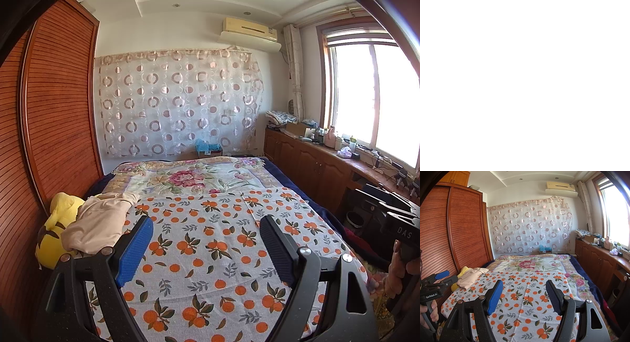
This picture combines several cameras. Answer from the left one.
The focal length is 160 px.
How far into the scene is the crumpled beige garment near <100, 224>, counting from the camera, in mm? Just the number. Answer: 299
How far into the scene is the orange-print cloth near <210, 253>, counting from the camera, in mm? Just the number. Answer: 300
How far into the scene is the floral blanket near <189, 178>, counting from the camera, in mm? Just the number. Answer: 1146
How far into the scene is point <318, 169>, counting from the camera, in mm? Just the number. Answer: 1266
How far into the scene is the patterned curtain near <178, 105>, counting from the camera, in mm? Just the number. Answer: 1827
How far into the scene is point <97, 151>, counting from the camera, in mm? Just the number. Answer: 1053
